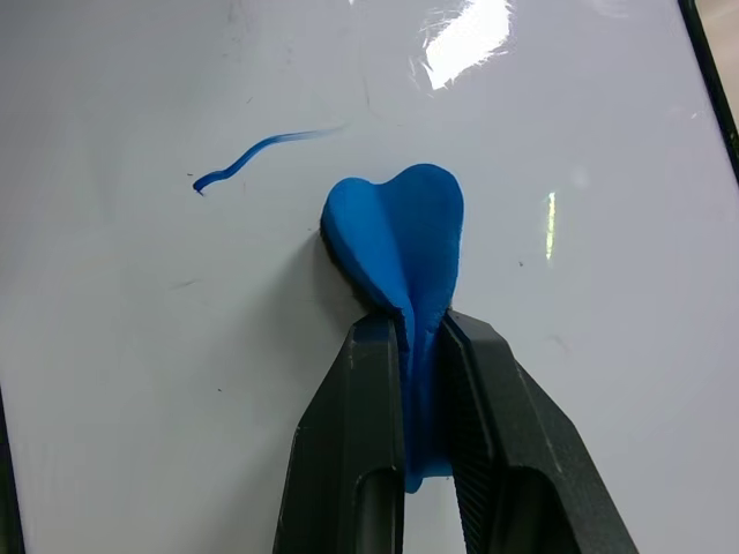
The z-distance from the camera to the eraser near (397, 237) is 0.102 metres.
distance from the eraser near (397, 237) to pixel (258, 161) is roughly 0.040 metres
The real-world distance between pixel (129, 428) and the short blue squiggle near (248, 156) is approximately 0.067 metres.
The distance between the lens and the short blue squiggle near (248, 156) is 0.112 metres.
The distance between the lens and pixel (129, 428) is 0.093 metres.
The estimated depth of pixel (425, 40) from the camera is 0.131 metres.
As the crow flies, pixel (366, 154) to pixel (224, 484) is 0.085 metres.
